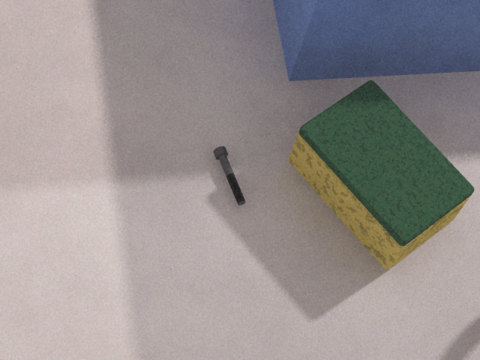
The estimated width of the sponge @ 379,173 is 7 cm.
Relative to the camera, the bolt @ 229,173 sits at a depth of 71 cm.
The sponge @ 379,173 has a depth from the camera of 68 cm.
The bolt @ 229,173 lies at a distance from the sponge @ 379,173 of about 9 cm.
